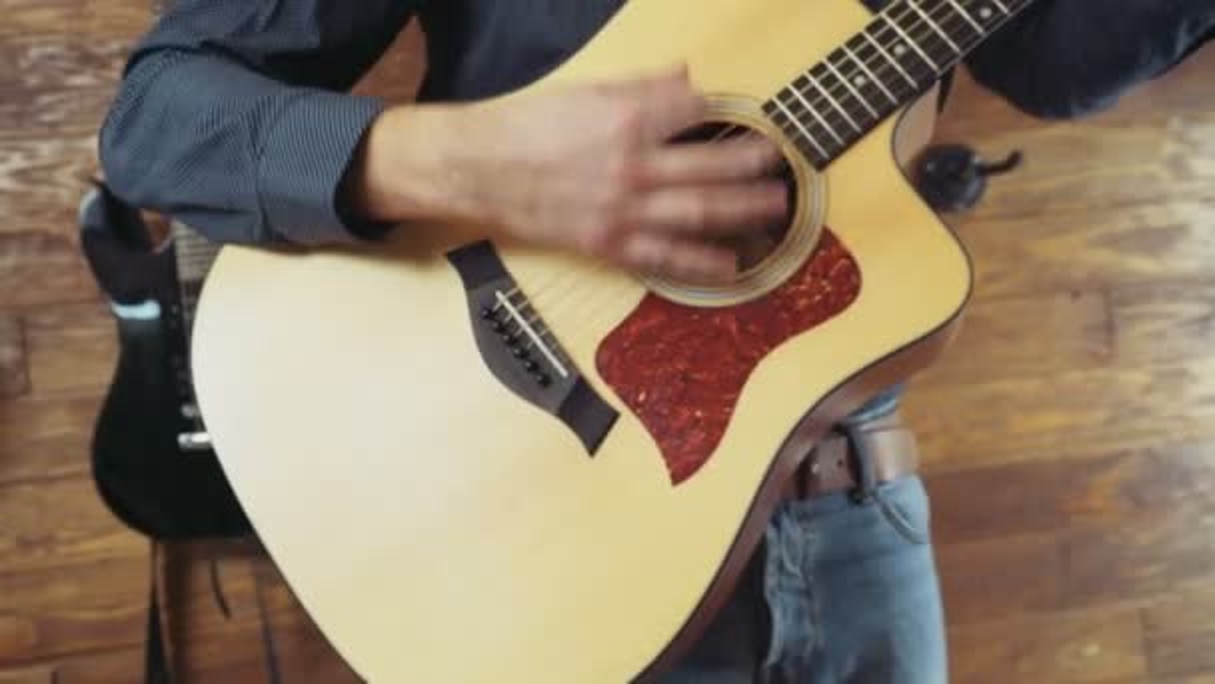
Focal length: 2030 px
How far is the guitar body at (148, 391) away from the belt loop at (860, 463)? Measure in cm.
My estimate is 68.4 cm.

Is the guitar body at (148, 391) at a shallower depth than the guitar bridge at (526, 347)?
No.

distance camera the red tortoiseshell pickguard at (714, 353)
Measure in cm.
Estimated at 134.8 cm.

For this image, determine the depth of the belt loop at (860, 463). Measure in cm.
It's roughly 153.5 cm from the lens.

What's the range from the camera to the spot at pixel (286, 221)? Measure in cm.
The camera is 135.1 cm from the spot at pixel (286, 221).

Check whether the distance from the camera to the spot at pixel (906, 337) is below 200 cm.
Yes.

